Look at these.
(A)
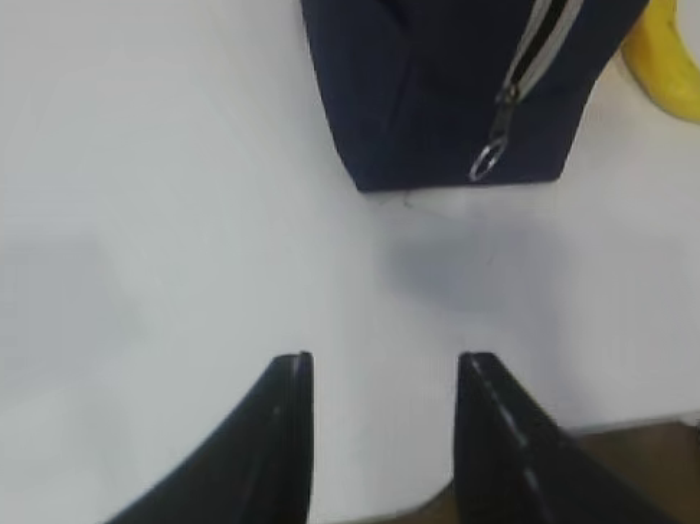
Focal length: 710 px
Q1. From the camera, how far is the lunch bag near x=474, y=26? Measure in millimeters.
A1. 300 mm

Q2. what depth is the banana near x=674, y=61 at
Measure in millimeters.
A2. 481 mm

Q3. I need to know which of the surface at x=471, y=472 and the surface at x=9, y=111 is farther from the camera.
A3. the surface at x=9, y=111

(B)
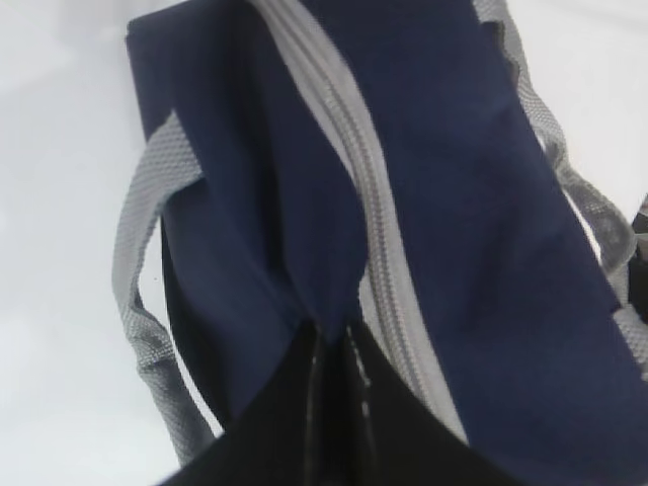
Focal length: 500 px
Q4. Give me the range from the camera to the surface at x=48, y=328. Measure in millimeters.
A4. 357 mm

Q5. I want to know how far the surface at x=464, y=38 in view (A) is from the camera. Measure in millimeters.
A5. 306 mm

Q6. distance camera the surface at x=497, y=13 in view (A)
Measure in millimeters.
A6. 293 mm

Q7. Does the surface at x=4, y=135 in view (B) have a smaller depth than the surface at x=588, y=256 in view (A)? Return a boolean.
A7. true

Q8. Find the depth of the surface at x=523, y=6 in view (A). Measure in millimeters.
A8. 290 mm

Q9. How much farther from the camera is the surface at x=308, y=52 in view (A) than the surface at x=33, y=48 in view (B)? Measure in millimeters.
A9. 120 mm

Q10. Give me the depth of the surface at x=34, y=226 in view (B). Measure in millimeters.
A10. 360 mm

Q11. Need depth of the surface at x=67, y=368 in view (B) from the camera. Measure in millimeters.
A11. 354 mm

